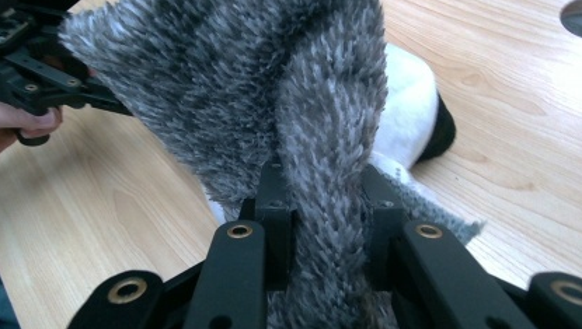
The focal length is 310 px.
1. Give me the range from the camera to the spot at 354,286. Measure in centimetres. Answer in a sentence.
Measured from the camera, the spot at 354,286 is 7.5 centimetres away.
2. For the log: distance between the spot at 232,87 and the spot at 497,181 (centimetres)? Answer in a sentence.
The distance of the spot at 232,87 from the spot at 497,181 is about 21.2 centimetres.
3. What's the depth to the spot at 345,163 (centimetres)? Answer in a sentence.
The range from the camera to the spot at 345,163 is 7.8 centimetres.
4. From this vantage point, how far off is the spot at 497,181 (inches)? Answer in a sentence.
The estimated depth of the spot at 497,181 from the camera is 8.6 inches.
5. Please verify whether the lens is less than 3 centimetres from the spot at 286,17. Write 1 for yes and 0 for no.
0
